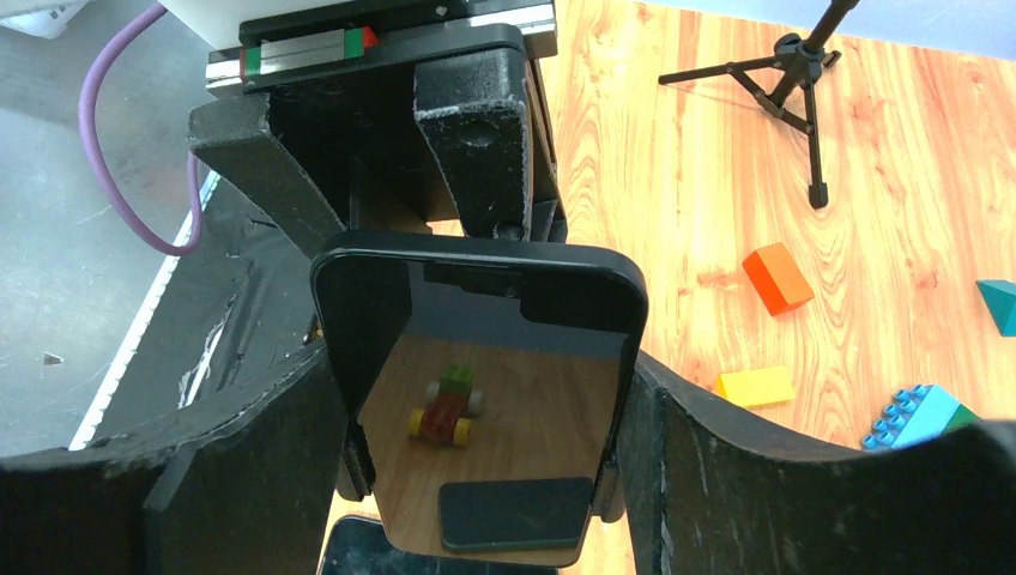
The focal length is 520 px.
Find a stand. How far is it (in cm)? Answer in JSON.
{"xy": [798, 59], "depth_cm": 43.0}
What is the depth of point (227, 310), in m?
0.384
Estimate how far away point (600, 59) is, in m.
0.515
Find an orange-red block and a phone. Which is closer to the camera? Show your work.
Orange-red block: pixel (781, 286), depth ~ 39.0 cm
Phone: pixel (484, 328), depth ~ 11.3 cm
Depths: 11.3 < 39.0
Answer: phone
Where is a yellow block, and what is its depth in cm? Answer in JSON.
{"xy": [753, 388], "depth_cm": 36.8}
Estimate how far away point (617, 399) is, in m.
0.121
